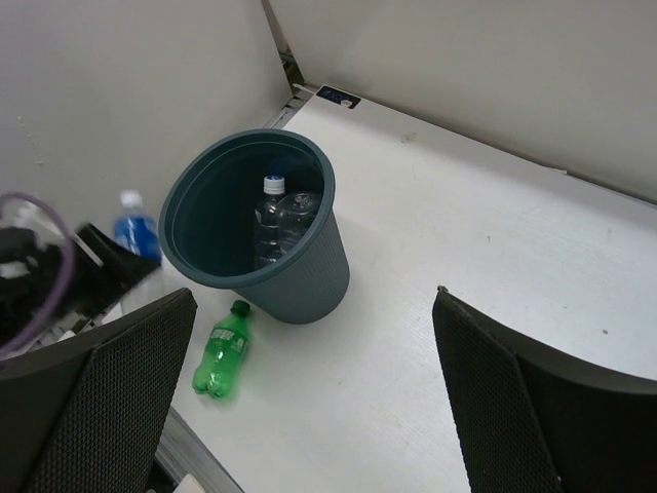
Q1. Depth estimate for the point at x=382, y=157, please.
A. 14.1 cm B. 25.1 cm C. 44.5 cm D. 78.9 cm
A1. D. 78.9 cm

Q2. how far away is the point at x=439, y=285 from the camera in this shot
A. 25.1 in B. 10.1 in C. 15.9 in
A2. A. 25.1 in

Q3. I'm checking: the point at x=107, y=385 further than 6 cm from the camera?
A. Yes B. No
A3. A. Yes

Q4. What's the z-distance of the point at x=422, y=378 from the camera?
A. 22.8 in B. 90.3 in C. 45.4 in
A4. A. 22.8 in

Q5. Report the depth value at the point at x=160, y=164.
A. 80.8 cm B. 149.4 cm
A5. A. 80.8 cm

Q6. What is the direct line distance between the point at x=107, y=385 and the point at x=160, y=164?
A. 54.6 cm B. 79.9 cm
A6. B. 79.9 cm

